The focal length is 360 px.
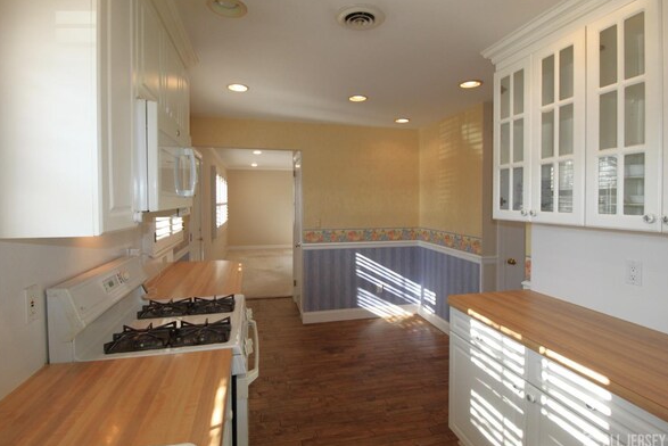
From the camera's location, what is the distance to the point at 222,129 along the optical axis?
13.4 ft

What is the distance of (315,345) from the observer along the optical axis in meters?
3.72

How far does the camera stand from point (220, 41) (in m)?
2.14

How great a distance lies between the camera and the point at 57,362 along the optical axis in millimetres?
1336

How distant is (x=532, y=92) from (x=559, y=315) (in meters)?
1.21

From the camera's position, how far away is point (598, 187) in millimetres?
1619

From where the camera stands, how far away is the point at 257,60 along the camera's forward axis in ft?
7.95

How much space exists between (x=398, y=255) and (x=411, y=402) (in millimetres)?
2207

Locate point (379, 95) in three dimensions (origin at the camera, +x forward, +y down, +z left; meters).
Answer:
(3.17, -1.14, -0.41)

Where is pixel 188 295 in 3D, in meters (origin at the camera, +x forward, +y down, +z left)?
(2.26, 0.45, 0.91)

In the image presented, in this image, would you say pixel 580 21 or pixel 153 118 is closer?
pixel 153 118

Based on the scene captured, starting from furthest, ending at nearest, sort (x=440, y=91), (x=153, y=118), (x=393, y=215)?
1. (x=393, y=215)
2. (x=440, y=91)
3. (x=153, y=118)

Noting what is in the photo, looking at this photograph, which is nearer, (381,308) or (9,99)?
(9,99)

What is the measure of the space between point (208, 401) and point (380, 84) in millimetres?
2570

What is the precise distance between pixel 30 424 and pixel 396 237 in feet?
13.2

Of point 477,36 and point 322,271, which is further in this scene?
point 322,271

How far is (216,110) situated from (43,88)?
297cm

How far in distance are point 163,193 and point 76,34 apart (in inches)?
24.4

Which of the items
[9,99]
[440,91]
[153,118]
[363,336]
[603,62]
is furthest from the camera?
[363,336]

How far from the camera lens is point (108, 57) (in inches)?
41.5

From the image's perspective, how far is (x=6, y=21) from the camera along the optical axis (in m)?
0.94

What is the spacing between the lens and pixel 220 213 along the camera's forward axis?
8.33 meters

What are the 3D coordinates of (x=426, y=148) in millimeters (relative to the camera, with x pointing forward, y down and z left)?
(4508, -946, -1170)
